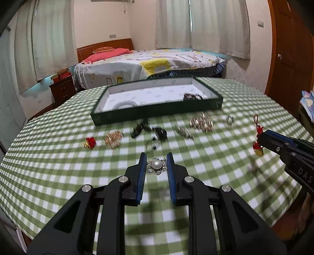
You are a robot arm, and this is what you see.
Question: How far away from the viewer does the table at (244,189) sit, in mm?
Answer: approximately 121 millimetres

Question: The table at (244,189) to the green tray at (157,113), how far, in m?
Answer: approximately 0.229 metres

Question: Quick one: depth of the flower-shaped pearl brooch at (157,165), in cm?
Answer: approximately 12.5 centimetres

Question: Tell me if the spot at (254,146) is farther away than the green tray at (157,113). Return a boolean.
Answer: false

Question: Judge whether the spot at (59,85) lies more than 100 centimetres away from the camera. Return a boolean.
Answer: true

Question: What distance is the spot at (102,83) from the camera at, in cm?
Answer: approximately 99.3 centimetres

